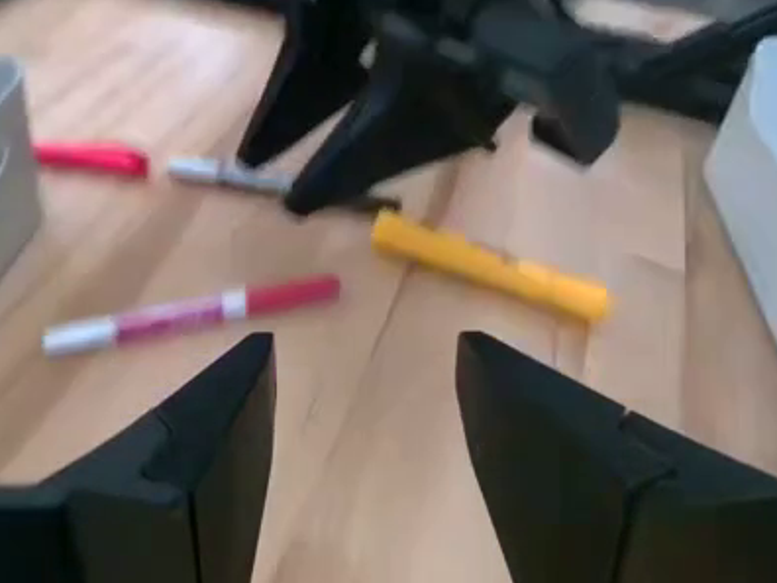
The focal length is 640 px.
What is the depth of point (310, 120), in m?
0.282
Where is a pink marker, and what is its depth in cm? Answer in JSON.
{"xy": [165, 318], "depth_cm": 28.9}
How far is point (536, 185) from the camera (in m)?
0.384
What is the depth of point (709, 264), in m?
0.345
